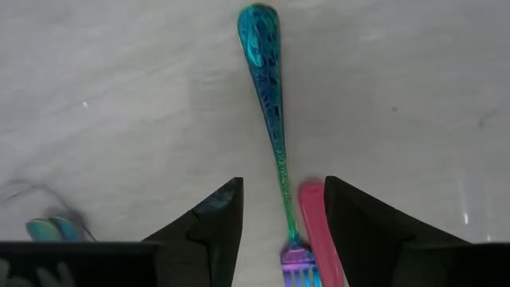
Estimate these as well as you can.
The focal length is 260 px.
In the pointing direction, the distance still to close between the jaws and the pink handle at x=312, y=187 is 0.03m.
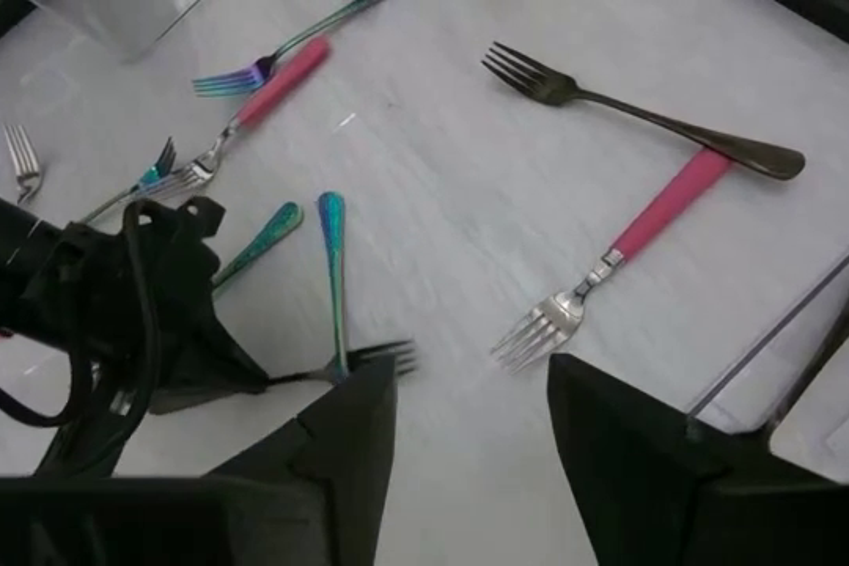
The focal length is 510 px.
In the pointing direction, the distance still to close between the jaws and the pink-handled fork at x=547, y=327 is 0.18m.
